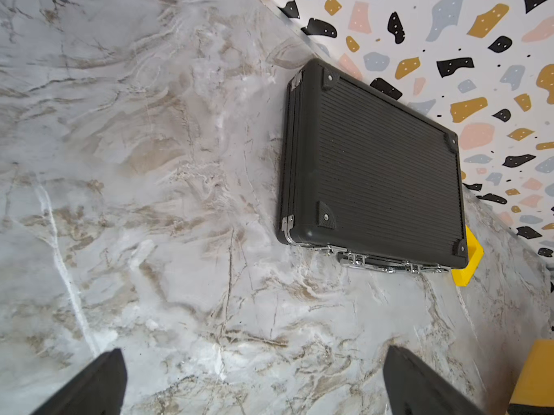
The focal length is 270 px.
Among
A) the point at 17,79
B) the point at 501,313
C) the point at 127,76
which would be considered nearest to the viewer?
the point at 17,79

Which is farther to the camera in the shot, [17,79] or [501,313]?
[501,313]

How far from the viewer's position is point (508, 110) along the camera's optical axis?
0.446 metres

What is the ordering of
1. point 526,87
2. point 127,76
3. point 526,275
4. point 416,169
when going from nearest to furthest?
1. point 127,76
2. point 416,169
3. point 526,87
4. point 526,275

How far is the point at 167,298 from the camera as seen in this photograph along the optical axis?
0.250m

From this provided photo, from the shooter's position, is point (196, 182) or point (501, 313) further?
point (501, 313)

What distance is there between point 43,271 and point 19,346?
0.052 meters

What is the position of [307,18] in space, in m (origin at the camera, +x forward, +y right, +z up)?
(0.406, 0.042, 0.258)

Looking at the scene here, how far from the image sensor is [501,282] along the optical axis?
22.45 inches

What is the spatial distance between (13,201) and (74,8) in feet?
0.596

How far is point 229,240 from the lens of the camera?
0.961ft

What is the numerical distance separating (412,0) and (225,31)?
235 millimetres

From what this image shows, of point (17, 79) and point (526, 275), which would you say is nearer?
point (17, 79)

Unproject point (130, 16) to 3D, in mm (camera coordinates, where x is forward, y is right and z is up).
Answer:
(277, -155, 188)

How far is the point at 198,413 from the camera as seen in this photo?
24.7cm

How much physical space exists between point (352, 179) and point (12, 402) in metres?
0.345

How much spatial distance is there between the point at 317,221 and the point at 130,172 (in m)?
0.187

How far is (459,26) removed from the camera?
1.210 feet

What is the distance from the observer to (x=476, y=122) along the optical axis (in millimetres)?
477

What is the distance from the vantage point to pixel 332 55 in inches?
17.36

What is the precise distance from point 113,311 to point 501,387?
2.098 ft

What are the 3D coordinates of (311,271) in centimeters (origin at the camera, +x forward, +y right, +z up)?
(34.0, 4.0, -7.5)

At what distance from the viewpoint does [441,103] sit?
0.466m
